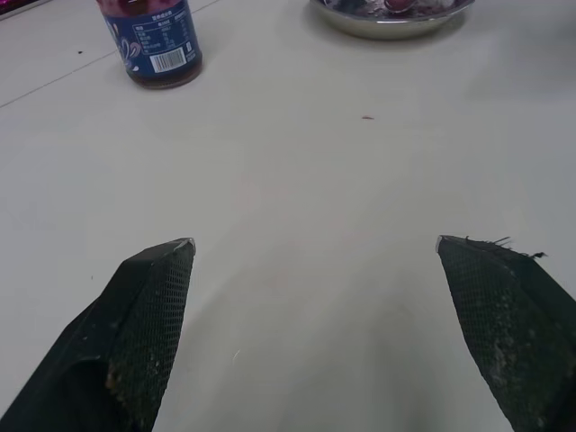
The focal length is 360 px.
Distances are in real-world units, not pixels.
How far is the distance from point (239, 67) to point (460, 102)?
16.2 centimetres

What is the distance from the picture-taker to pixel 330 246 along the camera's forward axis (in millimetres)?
166

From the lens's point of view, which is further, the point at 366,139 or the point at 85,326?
the point at 366,139

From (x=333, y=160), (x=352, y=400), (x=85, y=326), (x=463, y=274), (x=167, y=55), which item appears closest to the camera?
(x=85, y=326)

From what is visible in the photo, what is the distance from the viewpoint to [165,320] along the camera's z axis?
0.078 m

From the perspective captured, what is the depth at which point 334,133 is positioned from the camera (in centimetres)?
21.7

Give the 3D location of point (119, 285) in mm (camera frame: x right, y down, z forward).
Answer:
(-32, 13, 69)

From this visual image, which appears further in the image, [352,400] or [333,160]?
[333,160]

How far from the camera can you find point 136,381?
65mm

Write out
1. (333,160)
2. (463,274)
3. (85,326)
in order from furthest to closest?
(333,160) → (463,274) → (85,326)

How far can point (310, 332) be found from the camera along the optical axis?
143 millimetres

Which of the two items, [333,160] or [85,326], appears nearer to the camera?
[85,326]

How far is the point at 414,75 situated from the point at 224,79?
13.8 cm

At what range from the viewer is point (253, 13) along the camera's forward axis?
0.337m

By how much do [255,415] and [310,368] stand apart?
2.5cm

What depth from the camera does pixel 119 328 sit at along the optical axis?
0.199 feet

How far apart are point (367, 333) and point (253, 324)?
1.80 inches

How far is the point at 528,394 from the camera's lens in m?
0.064

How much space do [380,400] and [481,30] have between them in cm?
30.0

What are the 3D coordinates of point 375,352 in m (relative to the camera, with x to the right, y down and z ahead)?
(0.033, 0.051, 0.133)

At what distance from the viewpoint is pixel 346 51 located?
0.281 m

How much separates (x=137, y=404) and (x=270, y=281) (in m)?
0.096

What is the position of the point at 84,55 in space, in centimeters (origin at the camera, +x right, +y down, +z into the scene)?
(-17.6, -14.0, 30.7)
